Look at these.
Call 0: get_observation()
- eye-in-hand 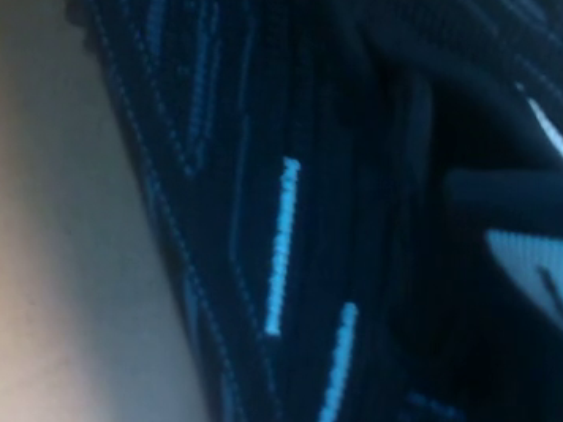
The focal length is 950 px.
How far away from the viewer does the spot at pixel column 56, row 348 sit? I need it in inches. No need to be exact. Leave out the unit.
8
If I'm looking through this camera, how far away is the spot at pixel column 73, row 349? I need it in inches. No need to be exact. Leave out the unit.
8
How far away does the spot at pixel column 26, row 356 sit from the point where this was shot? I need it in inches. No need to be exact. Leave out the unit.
8
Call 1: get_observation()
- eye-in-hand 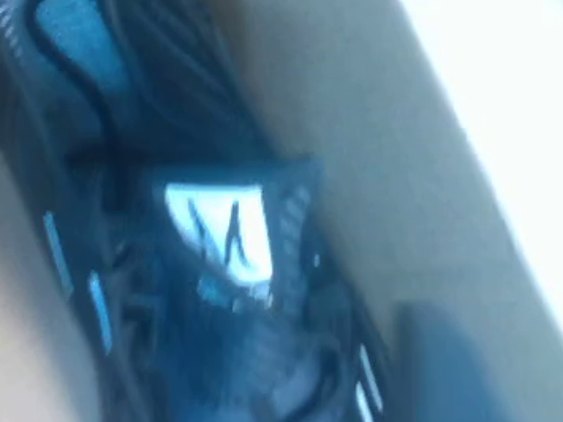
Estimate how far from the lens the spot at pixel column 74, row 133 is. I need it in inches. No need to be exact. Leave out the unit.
11
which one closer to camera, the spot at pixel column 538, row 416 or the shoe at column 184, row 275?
spot at pixel column 538, row 416
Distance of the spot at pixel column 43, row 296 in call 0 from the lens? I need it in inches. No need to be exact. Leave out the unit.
8
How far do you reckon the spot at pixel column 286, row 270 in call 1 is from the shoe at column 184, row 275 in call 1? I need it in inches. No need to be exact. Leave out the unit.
1
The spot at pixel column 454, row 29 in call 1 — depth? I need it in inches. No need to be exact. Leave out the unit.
12
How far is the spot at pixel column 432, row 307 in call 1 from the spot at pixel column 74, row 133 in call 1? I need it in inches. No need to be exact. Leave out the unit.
5
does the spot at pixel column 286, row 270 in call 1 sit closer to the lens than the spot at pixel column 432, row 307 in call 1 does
Yes
